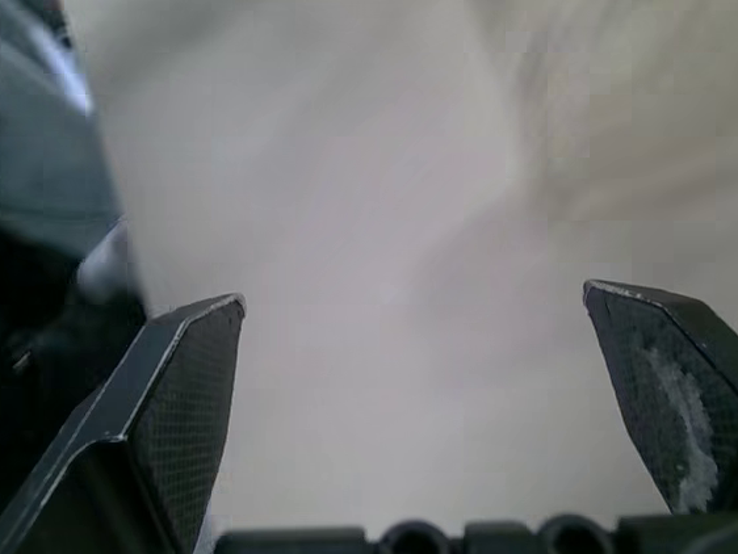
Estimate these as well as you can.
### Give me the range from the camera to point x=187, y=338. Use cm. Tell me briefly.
Point x=187, y=338 is at a depth of 8 cm.

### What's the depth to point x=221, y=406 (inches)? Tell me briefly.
Relative to the camera, point x=221, y=406 sits at a depth of 3 in.

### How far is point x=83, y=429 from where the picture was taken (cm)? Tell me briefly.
Point x=83, y=429 appears at a camera distance of 6 cm.

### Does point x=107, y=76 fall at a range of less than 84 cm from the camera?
Yes

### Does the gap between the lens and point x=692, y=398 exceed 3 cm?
Yes

